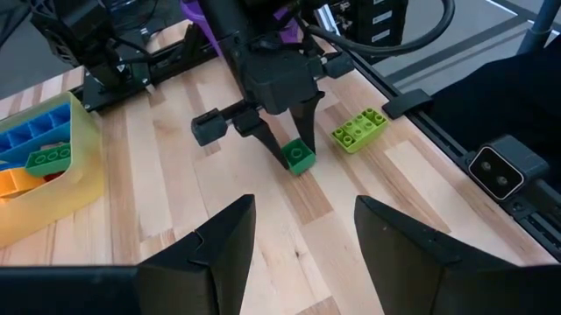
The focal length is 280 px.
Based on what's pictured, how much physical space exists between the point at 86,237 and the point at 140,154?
0.131m

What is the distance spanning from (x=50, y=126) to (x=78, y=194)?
0.485ft

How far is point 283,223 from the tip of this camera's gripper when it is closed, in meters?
0.210

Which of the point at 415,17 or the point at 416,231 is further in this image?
the point at 415,17

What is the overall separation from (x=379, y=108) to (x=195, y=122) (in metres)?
0.236

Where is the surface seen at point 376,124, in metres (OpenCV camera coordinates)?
(0.113, -0.043, 0.341)

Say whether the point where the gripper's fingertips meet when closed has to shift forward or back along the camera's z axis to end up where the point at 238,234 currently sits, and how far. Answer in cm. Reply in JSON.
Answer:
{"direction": "back", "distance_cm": 3.1}

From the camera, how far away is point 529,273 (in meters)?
0.040

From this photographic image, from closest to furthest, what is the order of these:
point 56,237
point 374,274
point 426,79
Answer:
point 374,274 → point 56,237 → point 426,79

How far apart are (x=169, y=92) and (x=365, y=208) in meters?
0.482

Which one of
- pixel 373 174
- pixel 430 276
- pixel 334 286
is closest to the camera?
pixel 430 276

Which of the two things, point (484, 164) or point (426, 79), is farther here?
point (426, 79)

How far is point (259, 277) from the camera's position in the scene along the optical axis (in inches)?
11.27

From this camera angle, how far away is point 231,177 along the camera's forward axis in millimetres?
364

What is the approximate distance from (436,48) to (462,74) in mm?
247

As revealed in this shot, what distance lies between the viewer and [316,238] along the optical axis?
11.69 inches

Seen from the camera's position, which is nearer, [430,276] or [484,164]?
[430,276]

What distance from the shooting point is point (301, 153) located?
33.5 cm

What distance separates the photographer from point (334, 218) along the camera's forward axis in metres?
0.304

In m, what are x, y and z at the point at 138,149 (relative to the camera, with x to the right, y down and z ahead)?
(-0.220, -0.017, 0.431)

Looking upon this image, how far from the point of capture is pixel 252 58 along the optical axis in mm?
258

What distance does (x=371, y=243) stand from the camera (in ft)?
0.297

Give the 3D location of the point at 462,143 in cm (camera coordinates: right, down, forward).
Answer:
(20.7, -2.0, 32.3)

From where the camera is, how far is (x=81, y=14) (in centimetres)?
38.5

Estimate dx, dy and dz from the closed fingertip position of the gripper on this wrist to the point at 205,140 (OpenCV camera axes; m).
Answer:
(-0.085, -0.038, 0.167)

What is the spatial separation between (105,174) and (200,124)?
23.6 centimetres

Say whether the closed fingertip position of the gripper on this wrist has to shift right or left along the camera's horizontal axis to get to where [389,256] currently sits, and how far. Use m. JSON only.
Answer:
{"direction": "right", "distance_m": 0.020}
